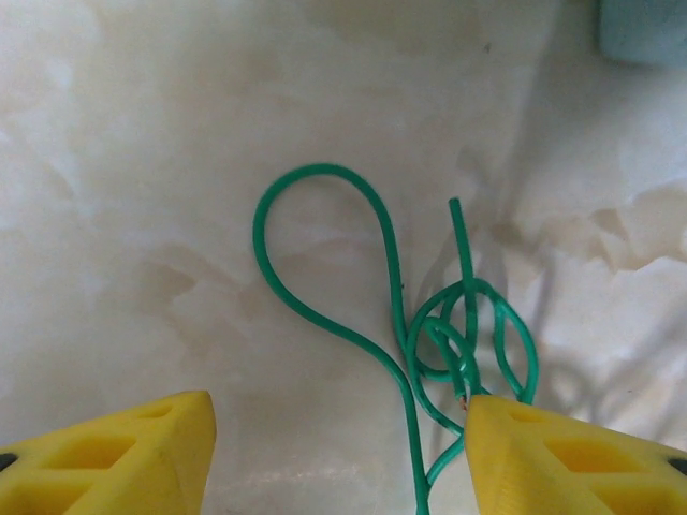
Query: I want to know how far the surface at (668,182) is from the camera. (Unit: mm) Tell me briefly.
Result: From where the picture was taken, the surface at (668,182) is about 137mm away.
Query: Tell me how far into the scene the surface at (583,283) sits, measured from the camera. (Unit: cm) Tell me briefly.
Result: The distance from the camera to the surface at (583,283) is 13.2cm.
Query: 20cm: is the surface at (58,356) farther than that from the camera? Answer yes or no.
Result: No.
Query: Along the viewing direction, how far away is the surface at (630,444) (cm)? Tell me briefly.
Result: In camera coordinates, the surface at (630,444) has a depth of 6.8cm.
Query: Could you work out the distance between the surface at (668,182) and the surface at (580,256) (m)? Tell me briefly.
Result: A straight line from the surface at (668,182) to the surface at (580,256) would be 0.041m long.
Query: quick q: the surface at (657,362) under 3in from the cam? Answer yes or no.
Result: No.
